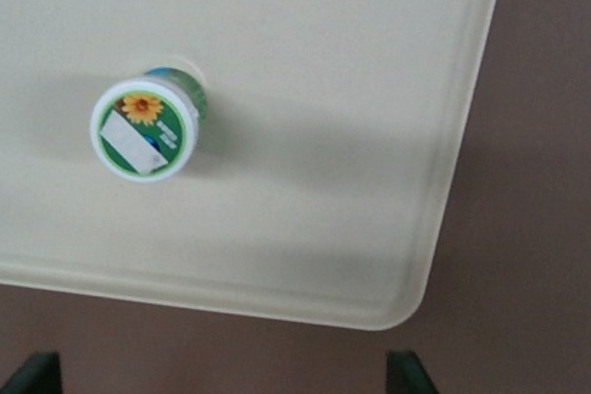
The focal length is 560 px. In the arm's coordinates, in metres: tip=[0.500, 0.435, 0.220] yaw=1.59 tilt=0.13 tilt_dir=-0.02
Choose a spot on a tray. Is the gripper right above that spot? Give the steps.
Tray: pixel (341, 36)
Spot straight below the gripper: (249, 157)
Error right in the image ≈ 0.062 m
Error up in the image ≈ 0.079 m
Image right, in the arm's axes = (cos(yaw), sin(yaw)) = (cos(1.59), sin(1.59)) = (-0.019, 1.000)
Image up, in the arm's axes = (-sin(yaw), cos(yaw)) = (-1.000, -0.019)
Move = error right × image right + error up × image up = 0.062 × (-0.019, 1.000) + 0.079 × (-1.000, -0.019) = (-0.080, 0.060) m
Goal = tip + move = (0.500, 0.435) + (-0.080, 0.060) = (0.420, 0.495) m
Distance to move = √((-0.080)² + 0.060²) = 0.100 m
Lined up (within 0.02 m)? 0.100 ≥ 0.02, so no
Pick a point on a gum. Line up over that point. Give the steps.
Gum: pixel (145, 128)
Spot straight below the gripper: (249, 157)
Error right in the image ≈ -0.049 m
Error up in the image ≈ 0.038 m
Image right, in the arm's axes = (cos(yaw), sin(yaw)) = (cos(1.59), sin(1.59)) = (-0.019, 1.000)
Image up, in the arm's axes = (-sin(yaw), cos(yaw)) = (-1.000, -0.019)
Move = error right × image right + error up × image up = -0.049 × (-0.019, 1.000) + 0.038 × (-1.000, -0.019) = (-0.037, -0.050) m
Goal = tip + move = (0.500, 0.435) + (-0.037, -0.050) = (0.463, 0.385) m
Distance to move = √((-0.037)² + (-0.050)²) = 0.062 m
Lined up before moving (within 0.02 m)? 0.062 ≥ 0.02, so no
